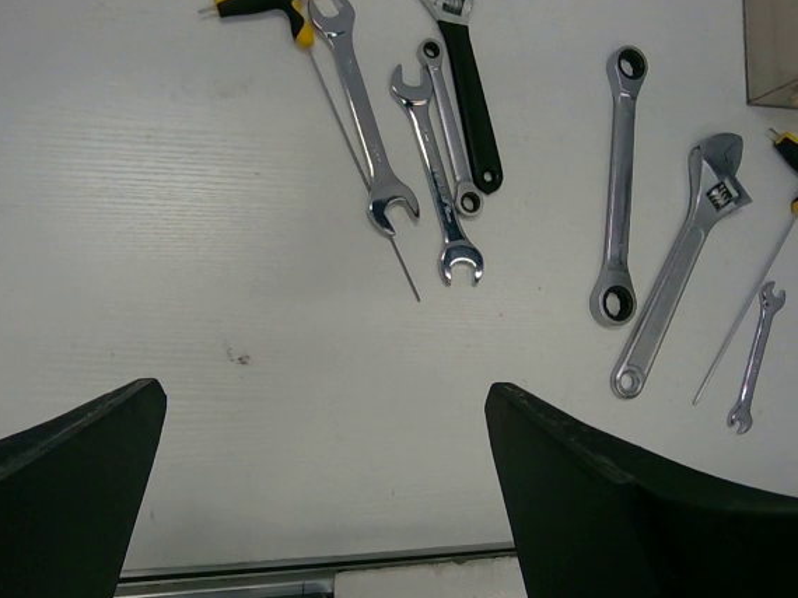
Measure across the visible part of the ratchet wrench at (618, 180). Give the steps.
Real size ≈ 23.0 cm
Opposite edges: (612, 327), (625, 47)
Size in the image = √((625 − 612)² + (327 − 47)²) = 280 px
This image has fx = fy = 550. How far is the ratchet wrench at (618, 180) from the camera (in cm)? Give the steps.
Distance = focal length × real size / size in the image = 550 × 23.0 / 280 = 45.2 cm
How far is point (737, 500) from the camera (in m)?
0.07
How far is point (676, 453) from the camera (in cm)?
44.3
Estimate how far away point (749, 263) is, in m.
0.47
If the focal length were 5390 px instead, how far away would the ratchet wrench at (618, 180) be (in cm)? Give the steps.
Distance = focal length × real size / size in the image = 5390 × 23.0 / 280 = 442.8 cm
